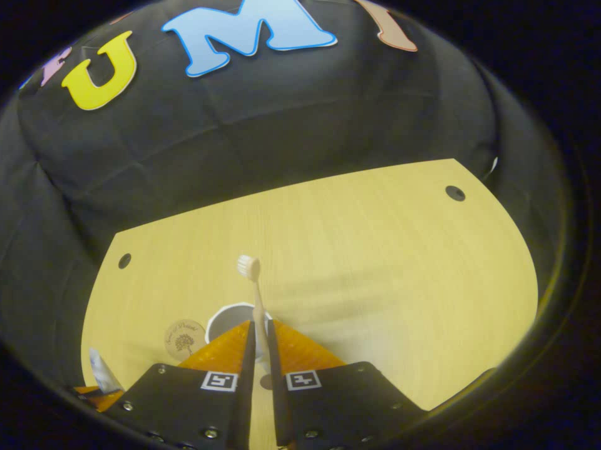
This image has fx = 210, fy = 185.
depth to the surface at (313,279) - 0.305 m
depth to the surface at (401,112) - 0.437 m
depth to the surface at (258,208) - 0.452 m
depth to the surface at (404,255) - 0.303 m
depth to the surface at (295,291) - 0.293 m
